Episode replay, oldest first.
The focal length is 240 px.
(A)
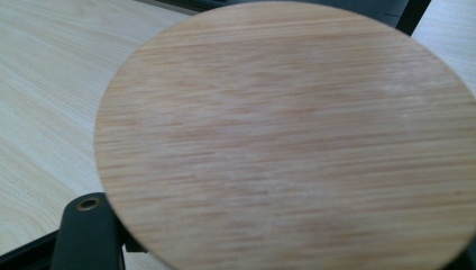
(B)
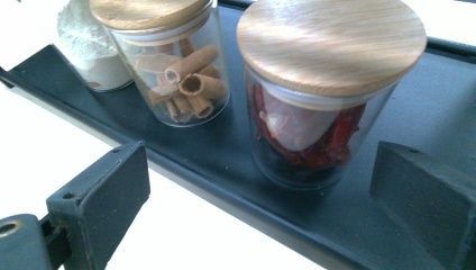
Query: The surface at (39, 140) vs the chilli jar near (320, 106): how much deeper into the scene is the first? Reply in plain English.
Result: From the camera, the surface at (39, 140) is more distant than the chilli jar near (320, 106) by 11.3 centimeters.
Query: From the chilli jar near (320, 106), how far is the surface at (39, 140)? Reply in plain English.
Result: The chilli jar near (320, 106) and the surface at (39, 140) are 22.2 centimeters apart.
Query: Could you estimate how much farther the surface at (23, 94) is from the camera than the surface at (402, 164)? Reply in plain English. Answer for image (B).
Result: Depth-wise, the surface at (23, 94) exceeds the surface at (402, 164) by 15.3 centimeters.
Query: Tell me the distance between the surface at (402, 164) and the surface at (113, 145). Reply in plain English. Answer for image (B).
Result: Straight-line distance, the surface at (402, 164) to the surface at (113, 145): 18.3 centimeters.
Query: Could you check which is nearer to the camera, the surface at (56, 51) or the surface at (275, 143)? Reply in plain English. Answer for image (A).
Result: Of the surface at (56, 51) and the surface at (275, 143), the one in front from the camera's view is the surface at (275, 143).
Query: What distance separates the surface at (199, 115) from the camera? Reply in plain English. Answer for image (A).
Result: Seen from the camera, the surface at (199, 115) lies at a depth of 4.2 centimeters.
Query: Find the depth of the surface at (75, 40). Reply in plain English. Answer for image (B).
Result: Measured from the camera, the surface at (75, 40) is 18.8 centimeters away.
